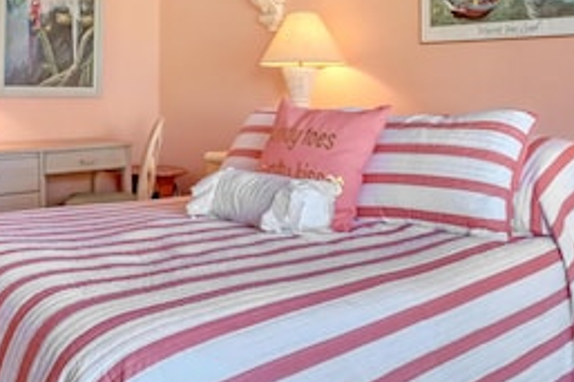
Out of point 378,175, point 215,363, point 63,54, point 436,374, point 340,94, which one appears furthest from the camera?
point 63,54

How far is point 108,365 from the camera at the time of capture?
1234 mm

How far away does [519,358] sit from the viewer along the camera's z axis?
189 centimetres

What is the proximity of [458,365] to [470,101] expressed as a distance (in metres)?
1.85

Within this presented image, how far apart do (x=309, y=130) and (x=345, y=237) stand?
54cm

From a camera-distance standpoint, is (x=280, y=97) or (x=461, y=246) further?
(x=280, y=97)

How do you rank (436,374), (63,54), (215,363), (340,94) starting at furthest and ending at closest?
(63,54) > (340,94) > (436,374) > (215,363)

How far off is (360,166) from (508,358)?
2.84ft

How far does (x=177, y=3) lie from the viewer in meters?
4.84

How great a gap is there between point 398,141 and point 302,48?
128 centimetres

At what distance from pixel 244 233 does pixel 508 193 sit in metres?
0.83

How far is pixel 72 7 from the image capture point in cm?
456

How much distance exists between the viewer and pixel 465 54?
330 centimetres

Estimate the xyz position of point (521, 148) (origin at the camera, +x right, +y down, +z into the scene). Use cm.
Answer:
(76, -14, 233)

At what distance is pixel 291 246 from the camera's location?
2095 millimetres

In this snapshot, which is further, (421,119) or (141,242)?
(421,119)

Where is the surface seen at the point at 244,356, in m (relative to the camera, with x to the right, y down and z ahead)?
(-0.08, 0.29, 1.34)

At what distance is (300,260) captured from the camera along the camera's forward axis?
193 centimetres

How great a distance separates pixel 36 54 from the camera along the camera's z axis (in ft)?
14.7

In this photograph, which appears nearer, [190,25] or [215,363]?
[215,363]

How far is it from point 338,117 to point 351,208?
0.37 m

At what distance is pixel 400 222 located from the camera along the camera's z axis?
2419 mm

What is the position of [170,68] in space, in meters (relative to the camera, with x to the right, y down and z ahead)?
(-0.82, -0.87, 4.97)
